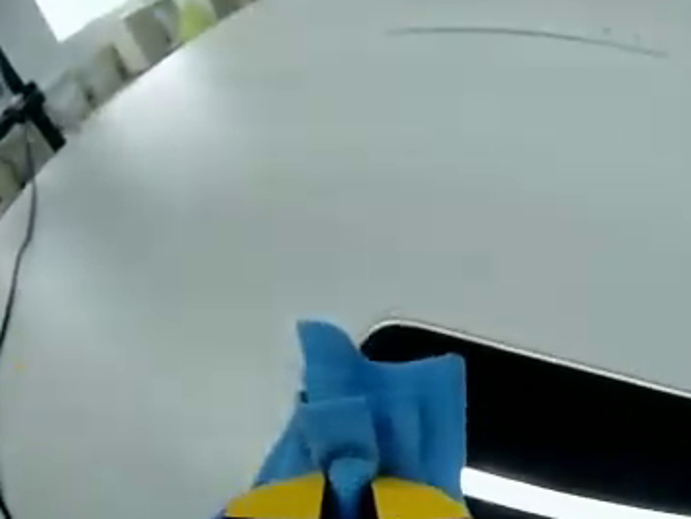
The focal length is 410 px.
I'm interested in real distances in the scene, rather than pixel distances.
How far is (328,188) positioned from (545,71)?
205mm

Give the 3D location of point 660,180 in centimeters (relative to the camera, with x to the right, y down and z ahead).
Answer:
(17.8, -4.9, 17.9)

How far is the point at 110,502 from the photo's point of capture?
5.54 inches

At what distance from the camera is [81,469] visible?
0.508ft

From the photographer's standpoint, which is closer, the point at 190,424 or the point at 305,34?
the point at 190,424

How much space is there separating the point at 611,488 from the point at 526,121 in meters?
0.215

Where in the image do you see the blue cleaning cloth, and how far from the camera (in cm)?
(371, 414), 11.2 cm

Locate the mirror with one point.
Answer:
(660,447)

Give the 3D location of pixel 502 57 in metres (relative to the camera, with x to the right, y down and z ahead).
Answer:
(0.135, -0.175, 0.304)

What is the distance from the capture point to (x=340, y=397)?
11.4 cm

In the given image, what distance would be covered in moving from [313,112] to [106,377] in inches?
9.46

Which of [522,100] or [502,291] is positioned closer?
[502,291]

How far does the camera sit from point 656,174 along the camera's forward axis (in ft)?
0.597

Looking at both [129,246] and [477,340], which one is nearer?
[477,340]

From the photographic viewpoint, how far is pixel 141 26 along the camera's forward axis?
3.284 meters

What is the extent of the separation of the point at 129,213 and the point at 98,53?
4.787 m

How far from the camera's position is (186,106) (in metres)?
0.410

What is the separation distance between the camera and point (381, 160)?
24.3 cm

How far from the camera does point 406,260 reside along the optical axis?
18.8 cm
